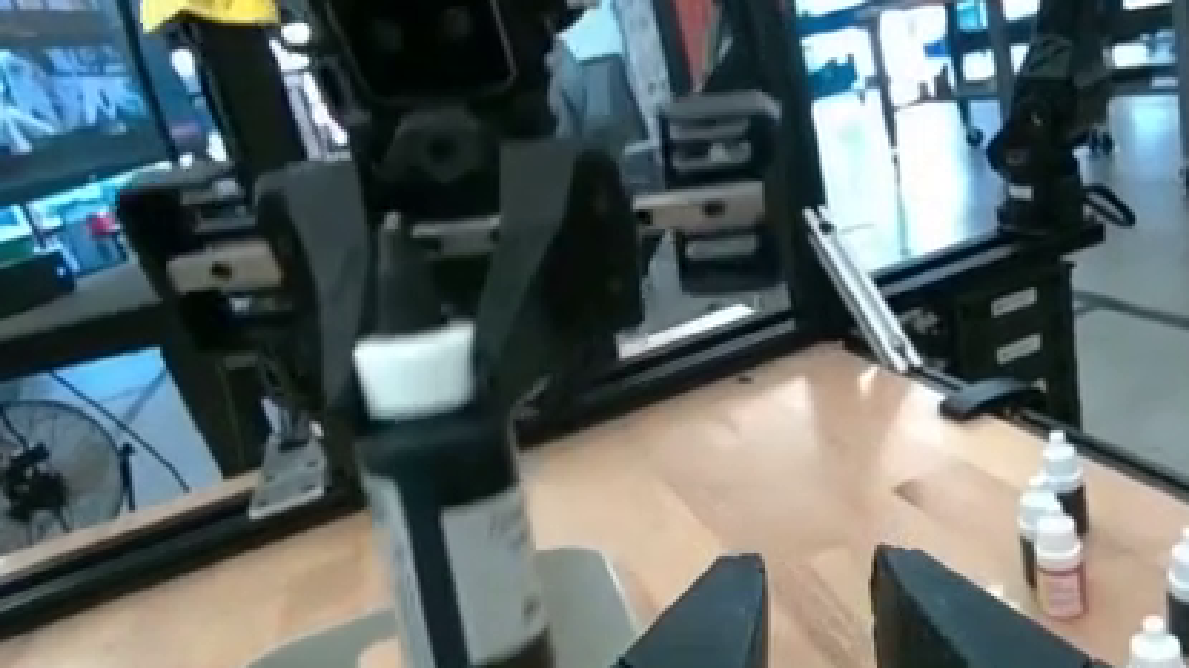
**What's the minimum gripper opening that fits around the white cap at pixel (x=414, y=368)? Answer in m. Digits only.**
0.016

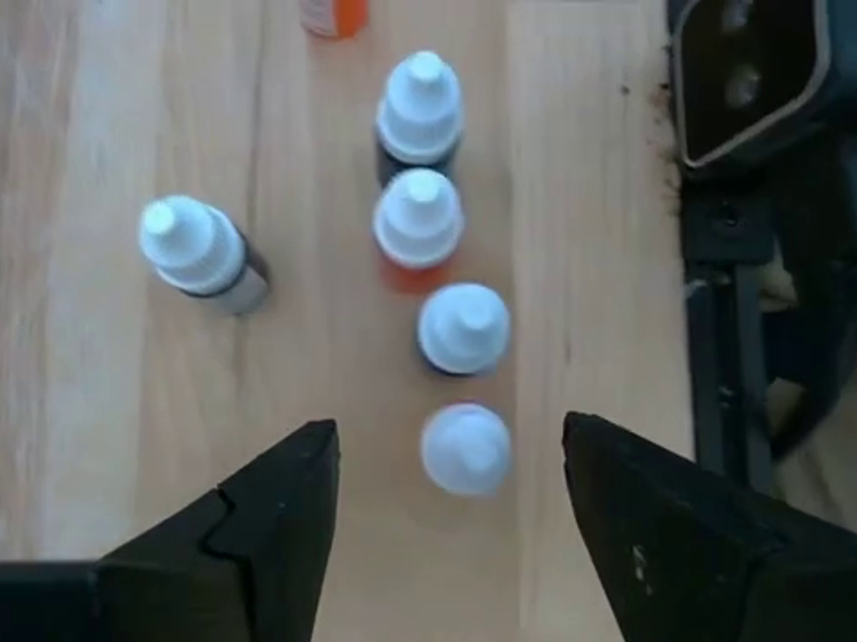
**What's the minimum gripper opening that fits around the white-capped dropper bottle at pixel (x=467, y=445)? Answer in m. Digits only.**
0.016

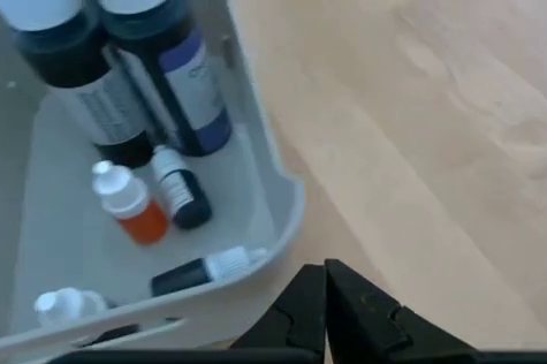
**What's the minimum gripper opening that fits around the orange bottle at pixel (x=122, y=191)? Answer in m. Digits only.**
0.019

